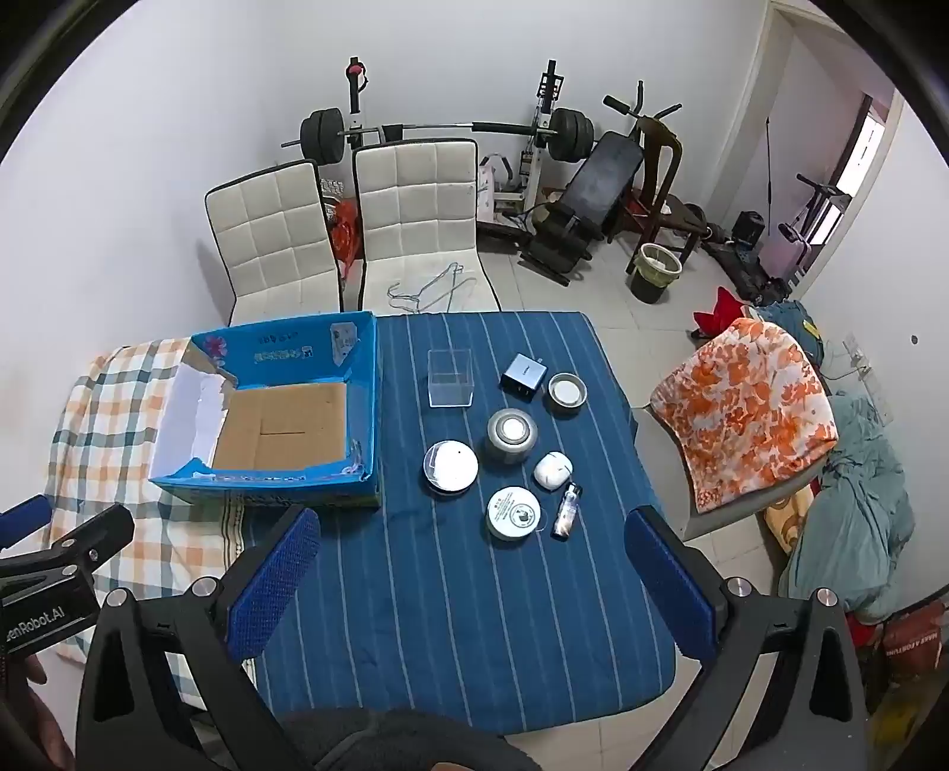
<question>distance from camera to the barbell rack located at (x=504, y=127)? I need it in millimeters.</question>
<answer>1493 millimeters</answer>
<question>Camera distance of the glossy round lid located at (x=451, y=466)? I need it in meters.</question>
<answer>0.489 meters</answer>
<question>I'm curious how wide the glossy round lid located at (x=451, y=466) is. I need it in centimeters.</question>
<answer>7.6 centimeters</answer>
